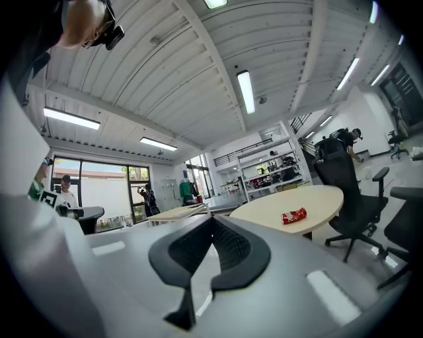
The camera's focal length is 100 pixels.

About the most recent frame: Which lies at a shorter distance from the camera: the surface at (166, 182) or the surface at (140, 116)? surface at (140, 116)
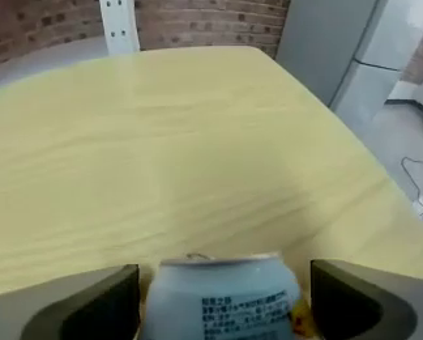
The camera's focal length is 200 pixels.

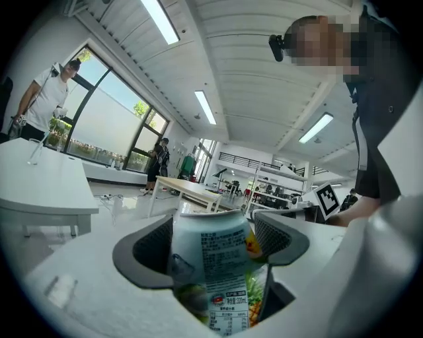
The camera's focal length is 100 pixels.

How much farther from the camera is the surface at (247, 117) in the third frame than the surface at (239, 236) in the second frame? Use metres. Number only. 2.30
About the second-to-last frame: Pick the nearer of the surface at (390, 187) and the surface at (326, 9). surface at (390, 187)
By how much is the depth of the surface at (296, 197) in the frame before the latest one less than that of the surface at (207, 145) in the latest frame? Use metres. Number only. 4.71
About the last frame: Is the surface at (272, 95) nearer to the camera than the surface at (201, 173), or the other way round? surface at (272, 95)
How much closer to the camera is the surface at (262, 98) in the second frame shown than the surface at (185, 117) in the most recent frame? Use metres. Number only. 3.16
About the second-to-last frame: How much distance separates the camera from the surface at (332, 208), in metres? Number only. 0.14
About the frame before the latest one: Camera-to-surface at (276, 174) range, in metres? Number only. 0.15
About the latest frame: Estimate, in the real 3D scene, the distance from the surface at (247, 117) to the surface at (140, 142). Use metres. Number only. 3.17
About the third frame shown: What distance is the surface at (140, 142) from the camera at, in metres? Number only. 2.57
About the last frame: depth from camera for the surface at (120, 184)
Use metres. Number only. 1.97
